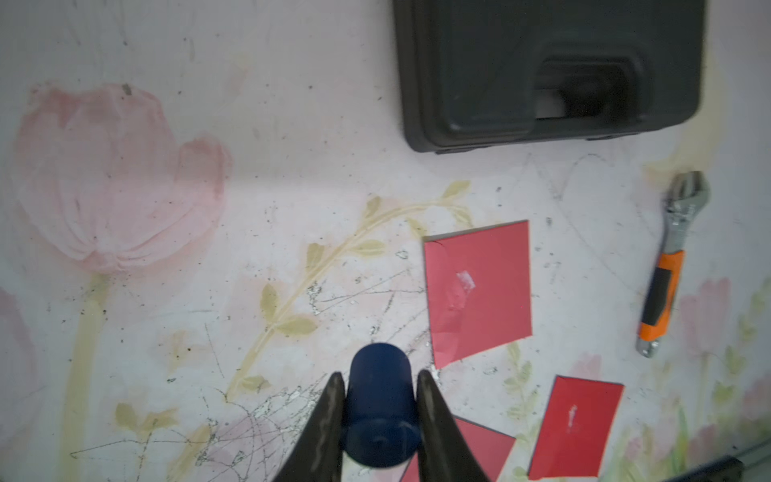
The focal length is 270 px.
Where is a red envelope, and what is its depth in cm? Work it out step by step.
Location: (478, 265)
Edge pixels: (475, 231), (484, 350)
Span in pixels = √((484 - 475)² + (350 - 231)²) = 119 px
Real span ≈ 10.8 cm
Distance = focal length × real span / span in pixels = 270 × 10.8 / 119 = 24.5 cm
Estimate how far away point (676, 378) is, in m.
0.347
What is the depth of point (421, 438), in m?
0.072
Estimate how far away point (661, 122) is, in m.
0.206
